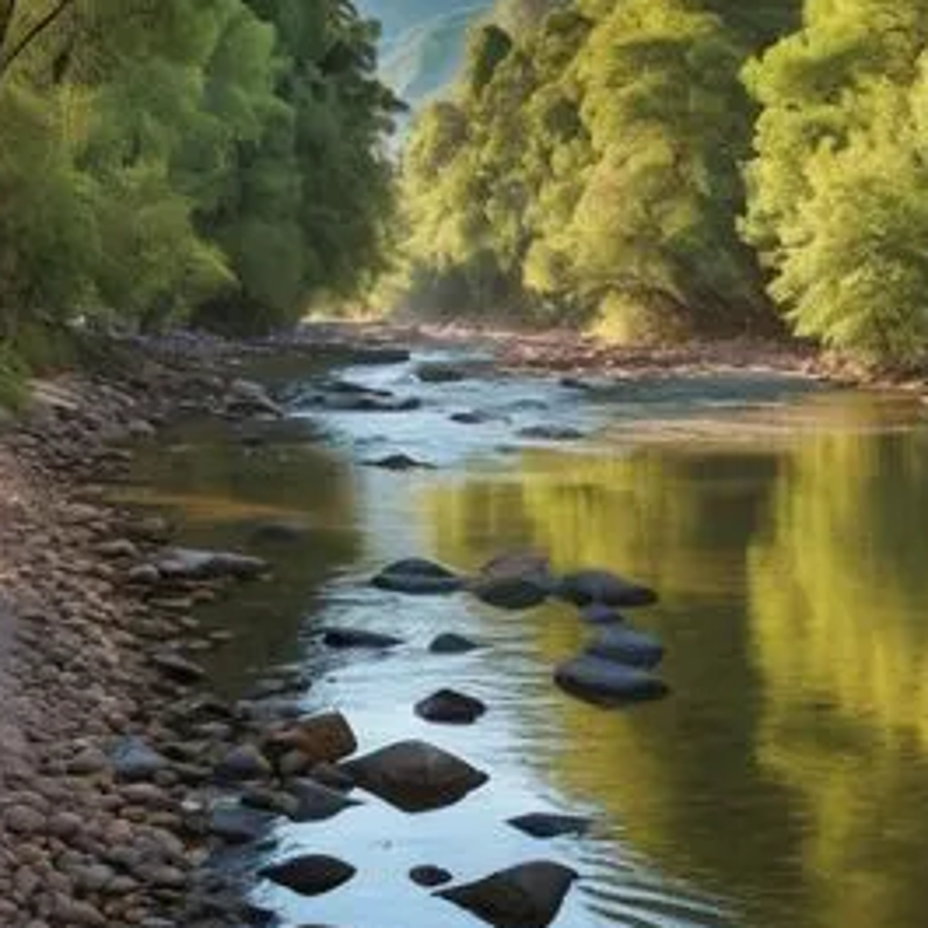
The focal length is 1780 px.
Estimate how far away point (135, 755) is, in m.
9.227
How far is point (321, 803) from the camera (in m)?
9.023
